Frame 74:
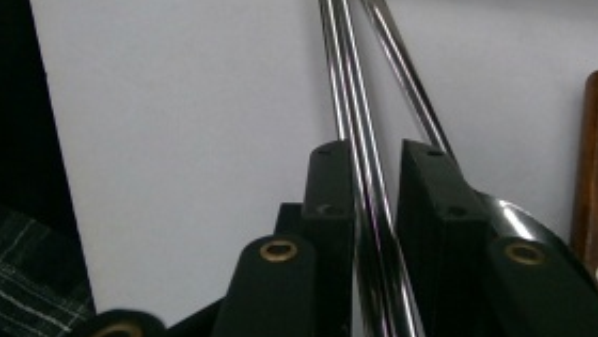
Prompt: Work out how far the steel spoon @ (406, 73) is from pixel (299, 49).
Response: 3.7 centimeters

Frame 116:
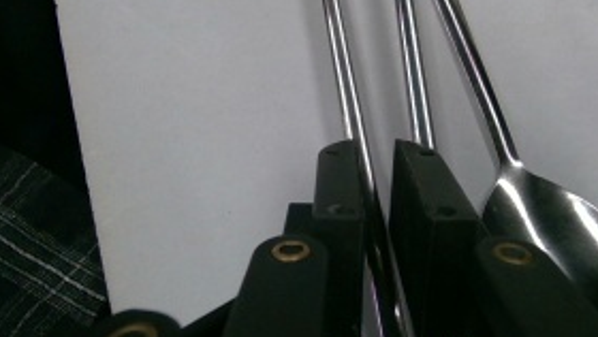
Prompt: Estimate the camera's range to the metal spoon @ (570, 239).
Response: 8.3 centimeters

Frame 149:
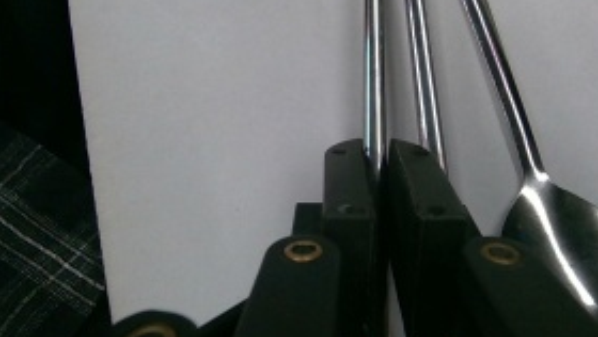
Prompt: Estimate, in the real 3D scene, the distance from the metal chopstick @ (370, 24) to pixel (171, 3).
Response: 5.7 centimeters

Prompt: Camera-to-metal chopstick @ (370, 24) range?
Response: 12.4 centimeters

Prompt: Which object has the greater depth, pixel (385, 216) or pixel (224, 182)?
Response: Pixel (224, 182)

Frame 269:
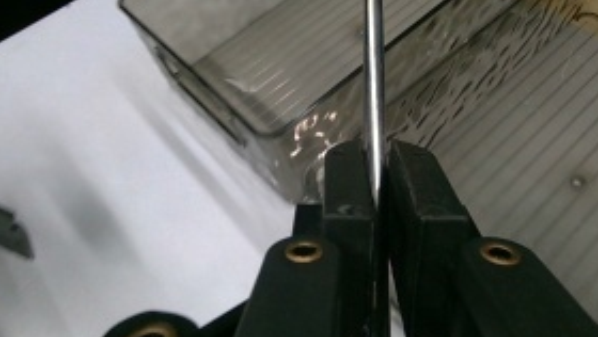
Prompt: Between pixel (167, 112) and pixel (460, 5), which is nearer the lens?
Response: Pixel (460, 5)

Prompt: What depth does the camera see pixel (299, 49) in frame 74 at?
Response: 15.5 centimeters

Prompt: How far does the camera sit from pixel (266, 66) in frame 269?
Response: 33.7 centimeters

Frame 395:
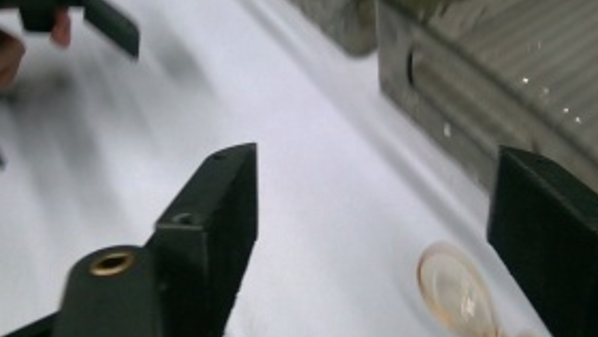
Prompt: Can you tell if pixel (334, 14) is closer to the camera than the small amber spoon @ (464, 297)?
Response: Nope

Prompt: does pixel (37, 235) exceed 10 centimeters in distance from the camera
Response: Yep

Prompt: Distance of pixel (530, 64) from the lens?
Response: 27.8 centimeters

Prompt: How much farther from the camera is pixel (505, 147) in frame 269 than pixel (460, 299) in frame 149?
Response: 20.3 centimeters

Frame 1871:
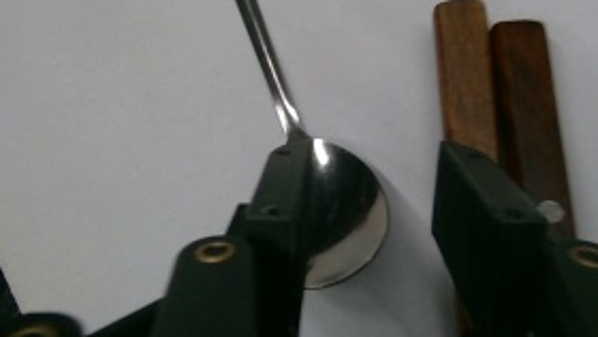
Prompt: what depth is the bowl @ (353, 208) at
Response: 11.4 centimeters

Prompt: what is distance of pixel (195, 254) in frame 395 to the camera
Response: 7.1 centimeters

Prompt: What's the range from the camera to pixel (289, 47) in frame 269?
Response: 34.2 centimeters

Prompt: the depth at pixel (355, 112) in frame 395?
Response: 28.2 centimeters

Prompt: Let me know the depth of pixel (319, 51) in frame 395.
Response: 31.6 centimeters

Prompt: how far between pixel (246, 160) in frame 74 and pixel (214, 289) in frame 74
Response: 3.8 centimeters

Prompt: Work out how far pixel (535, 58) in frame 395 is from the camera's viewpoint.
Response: 28.1 centimeters

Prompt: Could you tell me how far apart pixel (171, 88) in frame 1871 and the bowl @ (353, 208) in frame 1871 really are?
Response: 8.6 centimeters

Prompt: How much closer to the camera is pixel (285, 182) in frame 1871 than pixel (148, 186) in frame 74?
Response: 5.5 centimeters

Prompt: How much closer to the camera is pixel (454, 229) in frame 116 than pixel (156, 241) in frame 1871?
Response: 7.4 centimeters

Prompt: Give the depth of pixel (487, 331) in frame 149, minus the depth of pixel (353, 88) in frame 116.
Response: -6.8 centimeters

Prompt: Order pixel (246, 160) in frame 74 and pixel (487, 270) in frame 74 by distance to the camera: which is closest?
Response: Pixel (487, 270) in frame 74

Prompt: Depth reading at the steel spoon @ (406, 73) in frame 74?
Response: 14.6 centimeters

